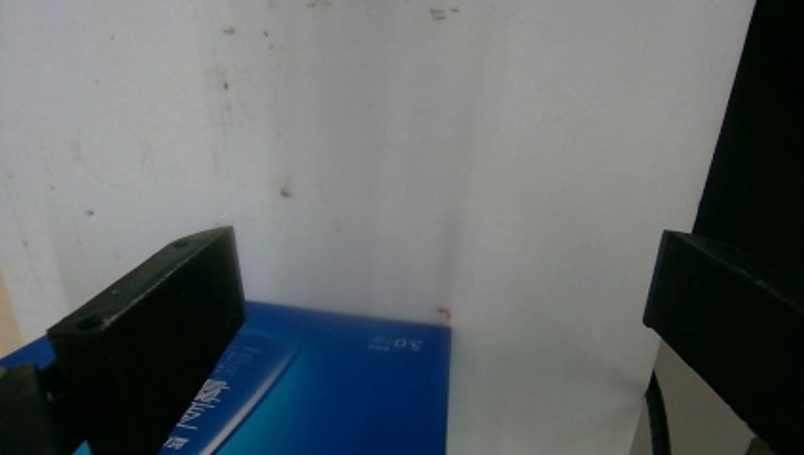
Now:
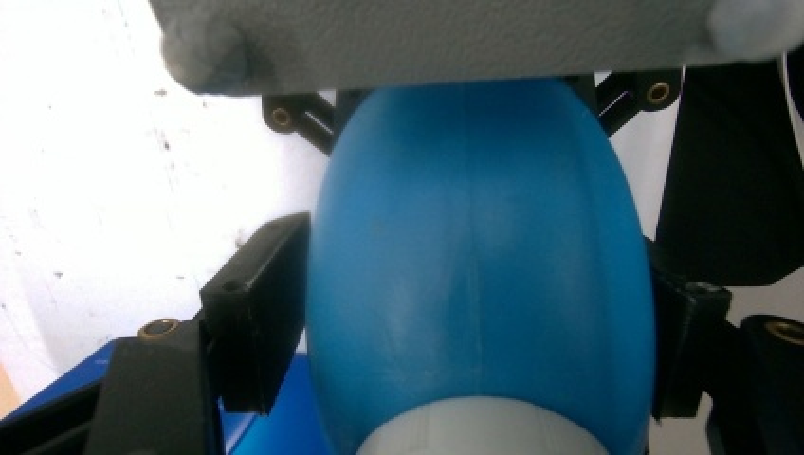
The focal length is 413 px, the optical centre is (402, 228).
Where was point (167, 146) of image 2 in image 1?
[226, 86]
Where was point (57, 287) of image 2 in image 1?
[87, 227]
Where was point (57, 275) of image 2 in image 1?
[89, 214]
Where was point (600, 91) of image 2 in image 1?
moved
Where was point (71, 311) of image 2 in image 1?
[96, 253]
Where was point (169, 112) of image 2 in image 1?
[234, 52]
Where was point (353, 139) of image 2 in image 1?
moved
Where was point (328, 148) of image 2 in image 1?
moved
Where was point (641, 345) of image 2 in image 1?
out of view
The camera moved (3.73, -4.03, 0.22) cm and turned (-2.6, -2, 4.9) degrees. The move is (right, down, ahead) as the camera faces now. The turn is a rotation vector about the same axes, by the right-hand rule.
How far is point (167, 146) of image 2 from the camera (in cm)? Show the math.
Match in image 1: (226, 86)
Lens distortion: small
Corrected for the turn = (226, 86) rotated by (2.6, 2, -4.9) degrees = (228, 82)
Disparity in y = 82 - 146 = -64 px
Pixels from centre = 82 - 228 = -146 px
Depth = (focal length × move down - pixels from centre × move ahead) / disparity = (413 × (-4.03) - (-146) × 0.22) / (-64) = (-1664.39 - (-32.12)) / (-64) = -1632.27 / (-64) = 25.5 cm
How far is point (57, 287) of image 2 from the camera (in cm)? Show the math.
Match in image 1: (87, 227)
Lens distortion: small
Corrected for the turn = (87, 227) rotated by (2.6, 2, -4.9) degrees = (110, 234)
Disparity in x = 110 - 57 = 53 px
Pixels from centre = 110 - 402 = -292 px
Depth = (focal length × move right - pixels from centre × move ahead) / disparity = (413 × 3.73 - (-292) × 0.22) / 53 = (1540.49 - (-64.24)) / 53 = 1604.73 / 53 = 30.3 cm
